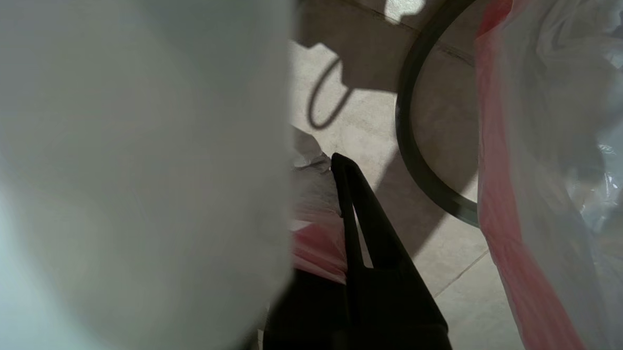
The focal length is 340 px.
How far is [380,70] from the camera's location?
306mm

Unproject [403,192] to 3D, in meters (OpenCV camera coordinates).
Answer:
(0.100, 0.019, 0.374)

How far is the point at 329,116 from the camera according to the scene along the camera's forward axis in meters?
0.345

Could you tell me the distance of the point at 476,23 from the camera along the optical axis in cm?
26.6

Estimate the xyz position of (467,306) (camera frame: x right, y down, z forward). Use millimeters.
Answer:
(198, 167, 435)

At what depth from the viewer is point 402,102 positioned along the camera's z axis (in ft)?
1.038

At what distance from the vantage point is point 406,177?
0.362 meters

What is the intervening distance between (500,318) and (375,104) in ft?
1.049

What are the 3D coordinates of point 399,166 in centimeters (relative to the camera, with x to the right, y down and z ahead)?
(9.1, -0.9, 35.6)

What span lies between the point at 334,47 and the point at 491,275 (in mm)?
315

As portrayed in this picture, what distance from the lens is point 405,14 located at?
277mm

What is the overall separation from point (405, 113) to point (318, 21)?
114 mm

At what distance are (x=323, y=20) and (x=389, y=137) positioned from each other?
0.414ft

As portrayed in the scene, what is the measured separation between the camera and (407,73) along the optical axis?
0.301m

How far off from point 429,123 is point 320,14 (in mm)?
138

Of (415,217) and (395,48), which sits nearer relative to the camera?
(395,48)

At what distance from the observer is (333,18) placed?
29.2 centimetres

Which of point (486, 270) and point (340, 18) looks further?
point (486, 270)

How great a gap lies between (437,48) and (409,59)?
0.024 metres

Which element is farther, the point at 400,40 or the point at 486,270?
the point at 486,270

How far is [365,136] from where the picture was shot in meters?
0.348
